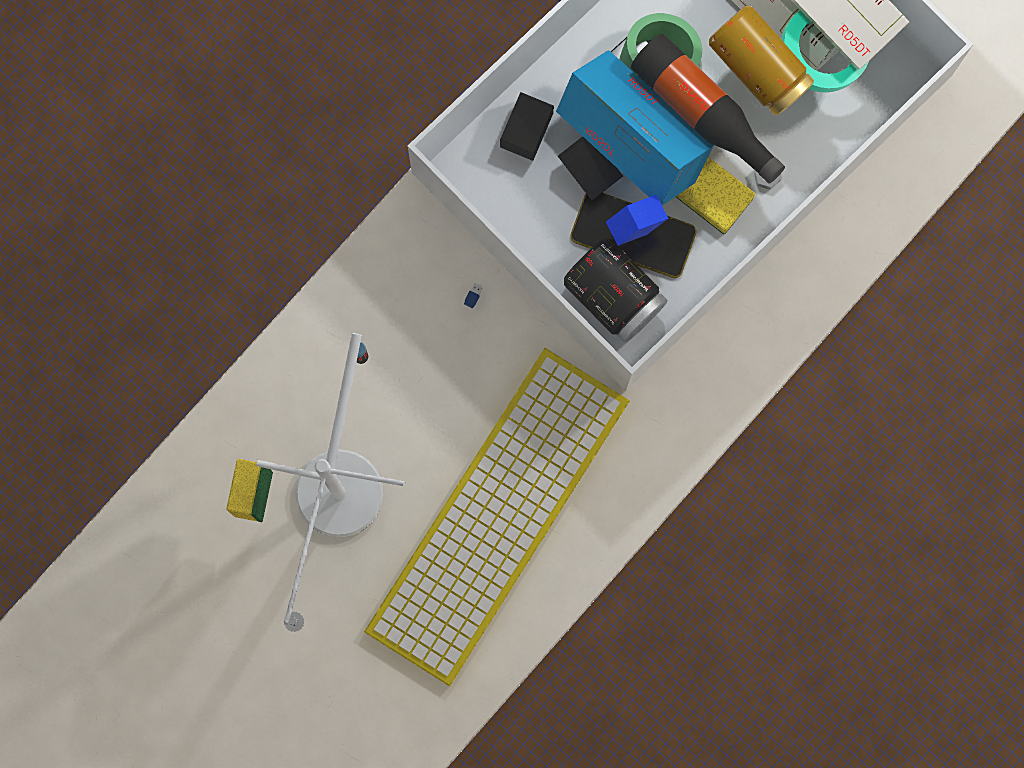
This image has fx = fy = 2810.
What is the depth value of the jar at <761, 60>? 11.5 ft.
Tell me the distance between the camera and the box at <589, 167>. 11.9 ft.
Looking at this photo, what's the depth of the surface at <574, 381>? 11.9 ft.
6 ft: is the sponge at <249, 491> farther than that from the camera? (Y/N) Y.
